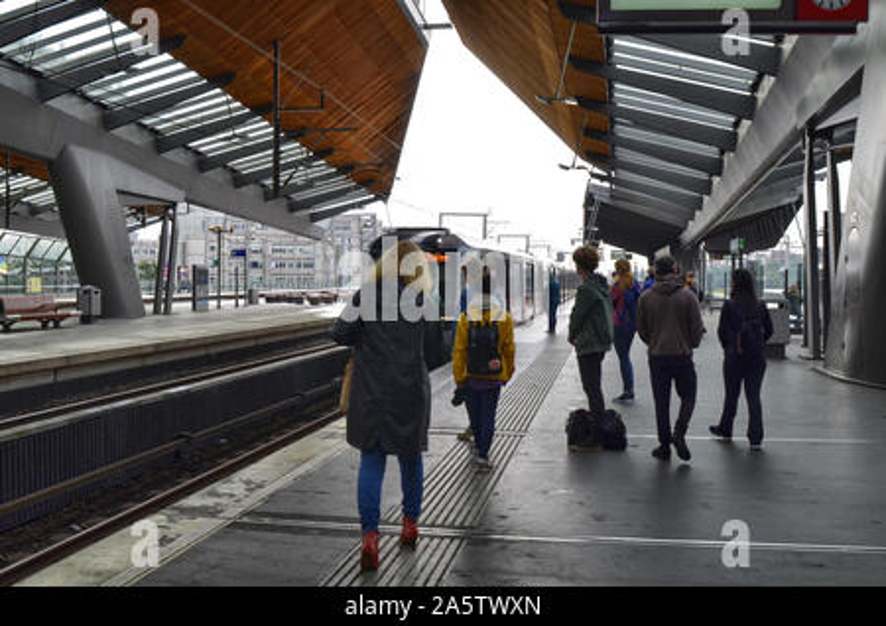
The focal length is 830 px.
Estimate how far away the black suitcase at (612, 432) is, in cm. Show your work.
Edges: (609, 408), (614, 451)
Physical size ≈ 34.3 cm
Size in pixels = √((614 − 609)² + (451 − 408)²) = 43 px
Depth = focal length × physical size ÷ size in pixels = 830 × 34.3 ÷ 43 = 662.1 cm
